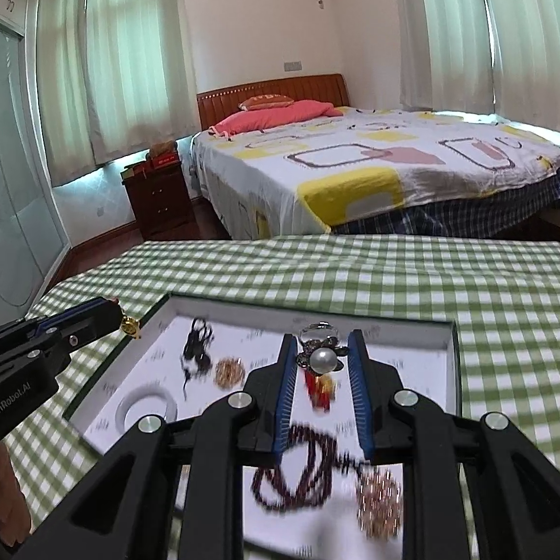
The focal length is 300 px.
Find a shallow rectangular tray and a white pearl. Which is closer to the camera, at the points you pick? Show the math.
Shallow rectangular tray: at (452, 364), depth ~ 22.5 cm
White pearl: at (322, 360), depth ~ 12.2 cm
Comparison: 12.2 < 22.5
Closer to the camera: white pearl
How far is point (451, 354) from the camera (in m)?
0.236
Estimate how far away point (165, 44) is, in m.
1.600
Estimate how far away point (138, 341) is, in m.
0.294
